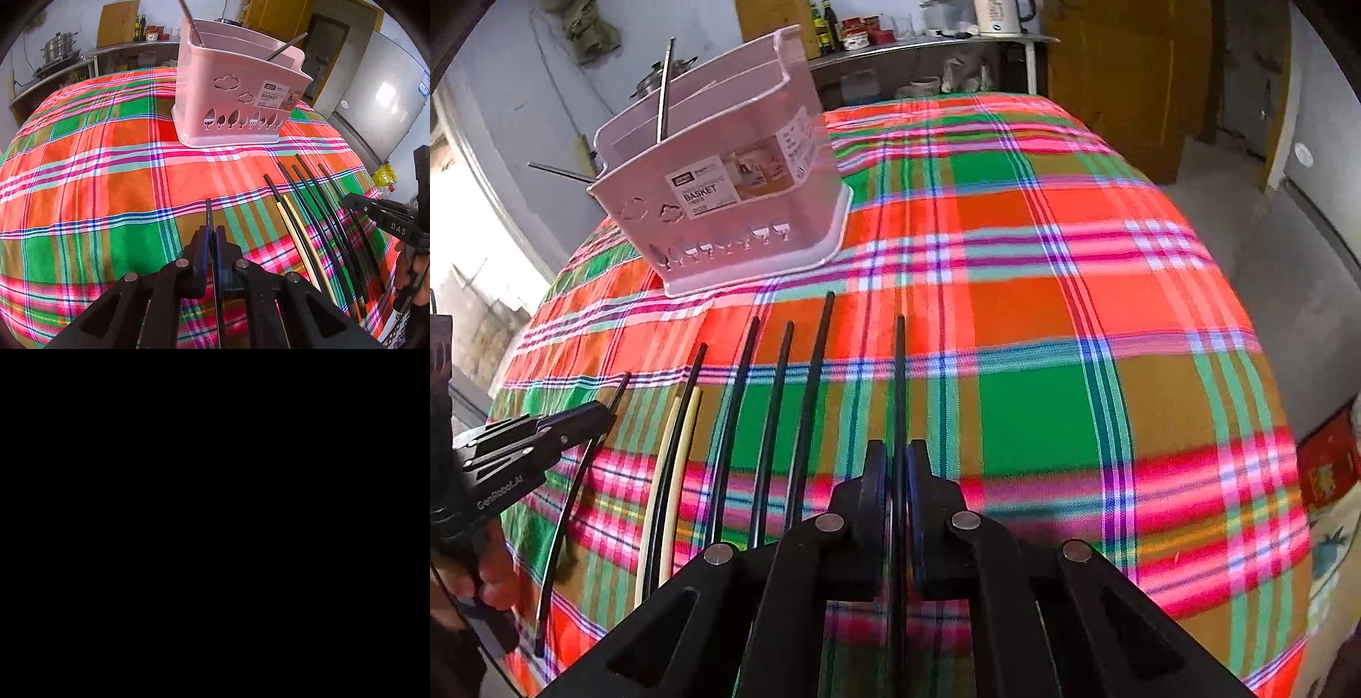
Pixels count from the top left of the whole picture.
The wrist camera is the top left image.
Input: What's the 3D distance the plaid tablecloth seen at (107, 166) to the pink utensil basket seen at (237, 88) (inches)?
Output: 5.8
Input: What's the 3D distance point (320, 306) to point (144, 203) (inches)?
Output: 5.5
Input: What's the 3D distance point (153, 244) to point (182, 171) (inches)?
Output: 2.9
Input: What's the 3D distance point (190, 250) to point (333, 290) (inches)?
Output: 6.1
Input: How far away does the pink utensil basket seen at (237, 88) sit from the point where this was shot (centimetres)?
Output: 13.5
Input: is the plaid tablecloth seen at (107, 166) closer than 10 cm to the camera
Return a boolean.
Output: False
